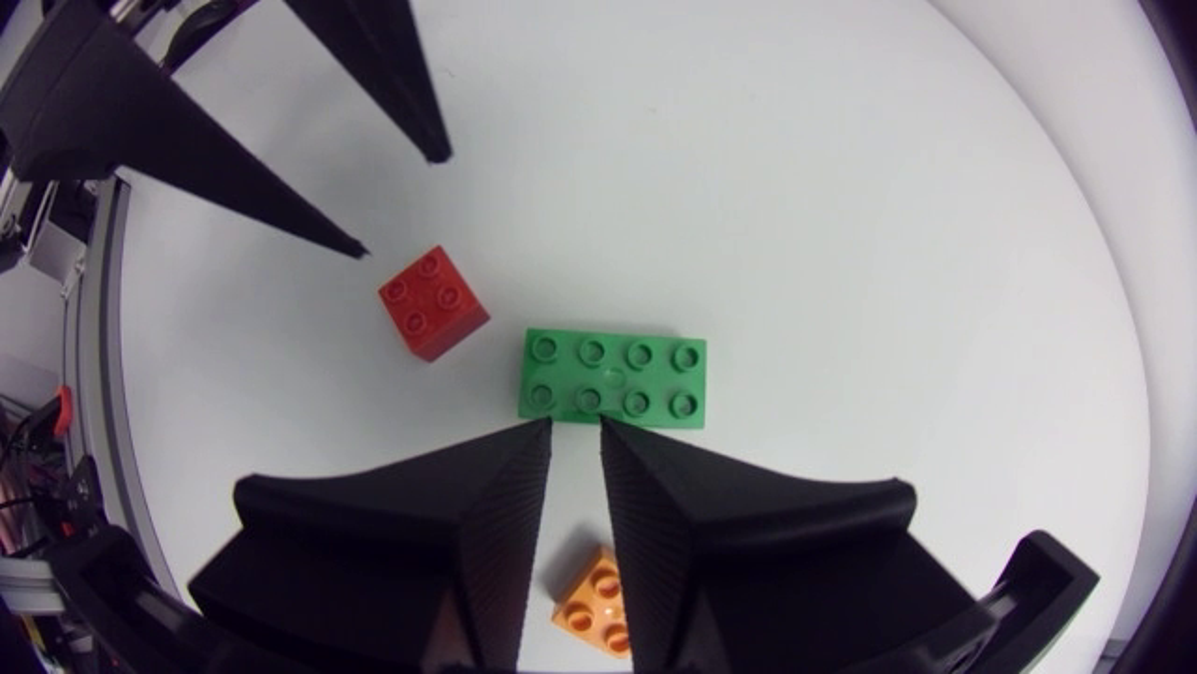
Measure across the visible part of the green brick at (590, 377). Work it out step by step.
Actual span ~ 6.2 cm
Edges: (522, 373), (703, 385)
Span in pixels = sqrt((703 - 522)**2 + (385 - 373)**2) = 181 px
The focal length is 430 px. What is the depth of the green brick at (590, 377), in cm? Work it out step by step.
Depth = focal length * actual span / span in pixels = 430 * 6.2 / 181 = 14.7 cm
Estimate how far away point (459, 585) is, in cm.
4.5
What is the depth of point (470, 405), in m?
0.159
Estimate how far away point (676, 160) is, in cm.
18.9
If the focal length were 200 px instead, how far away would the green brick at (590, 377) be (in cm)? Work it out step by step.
Depth = focal length * actual span / span in pixels = 200 * 6.2 / 181 = 6.9 cm
